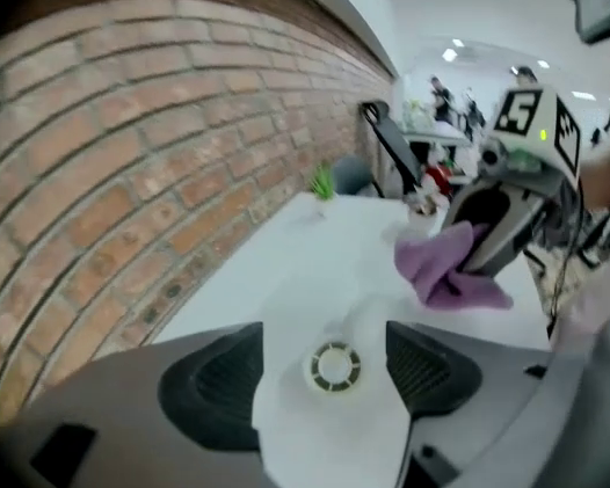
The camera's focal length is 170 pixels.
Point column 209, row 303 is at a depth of 30.3 centimeters.
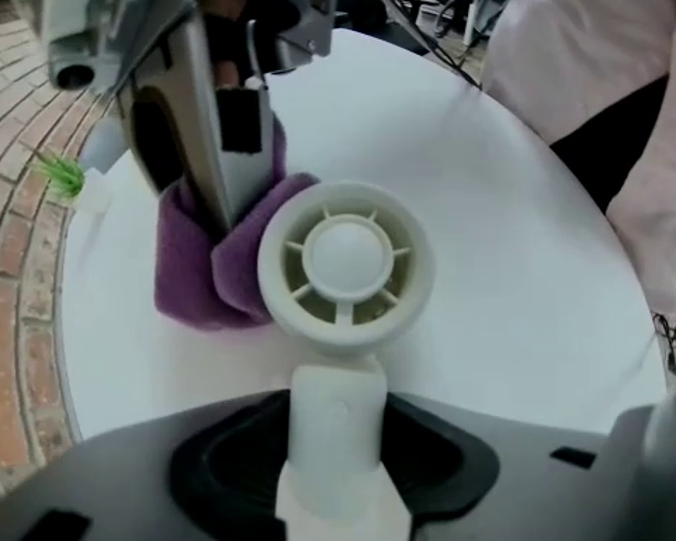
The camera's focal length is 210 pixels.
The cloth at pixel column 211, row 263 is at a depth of 8.3 centimeters.
